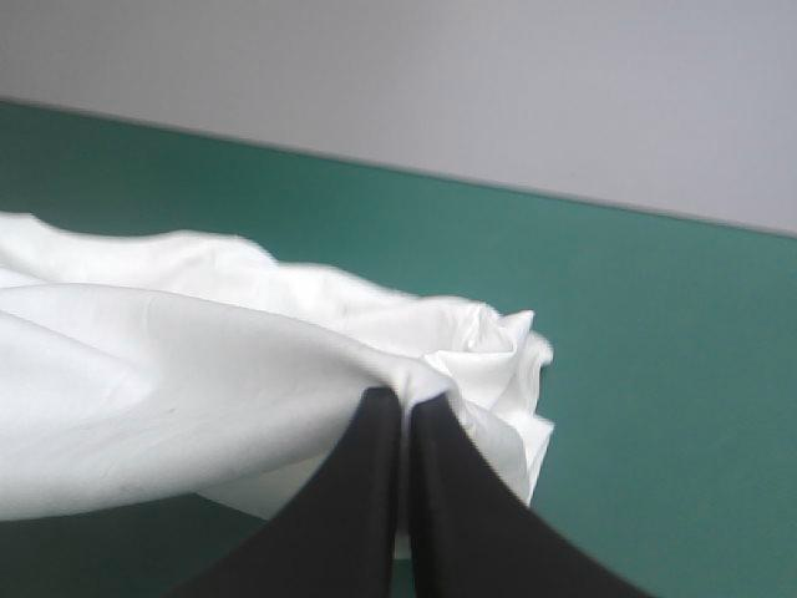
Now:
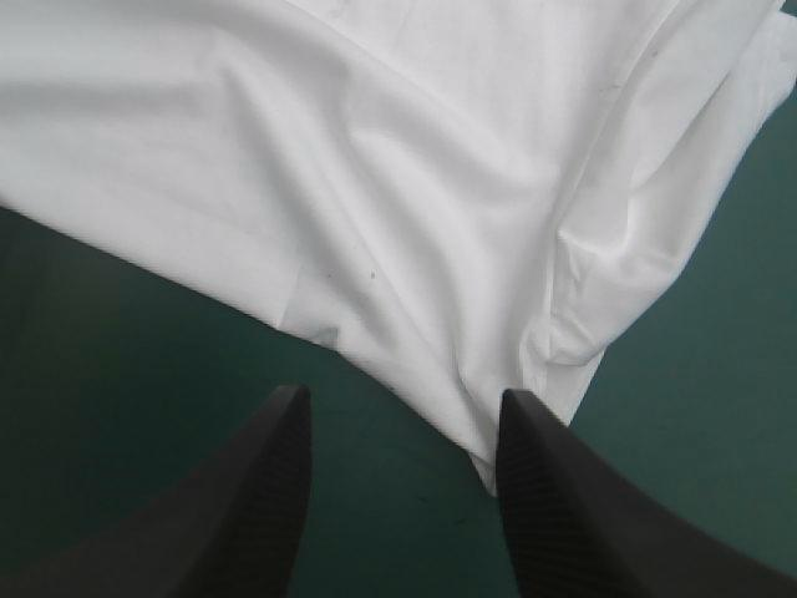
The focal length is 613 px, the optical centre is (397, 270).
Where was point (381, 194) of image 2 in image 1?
out of view
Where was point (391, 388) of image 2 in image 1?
out of view
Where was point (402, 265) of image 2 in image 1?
out of view
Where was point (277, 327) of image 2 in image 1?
out of view
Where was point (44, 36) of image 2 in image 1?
out of view
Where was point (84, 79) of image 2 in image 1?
out of view
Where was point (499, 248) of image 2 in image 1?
out of view
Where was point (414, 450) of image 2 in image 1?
out of view
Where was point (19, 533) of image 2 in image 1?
out of view
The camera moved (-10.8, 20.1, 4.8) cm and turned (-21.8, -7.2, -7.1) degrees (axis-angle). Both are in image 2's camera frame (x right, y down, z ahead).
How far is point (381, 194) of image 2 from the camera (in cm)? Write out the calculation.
In image 1: out of view, so can't triangulate
Depth ≈ 29.9 cm
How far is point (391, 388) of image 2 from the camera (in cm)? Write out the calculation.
In image 1: out of view, so can't triangulate
Depth ≈ 28.8 cm
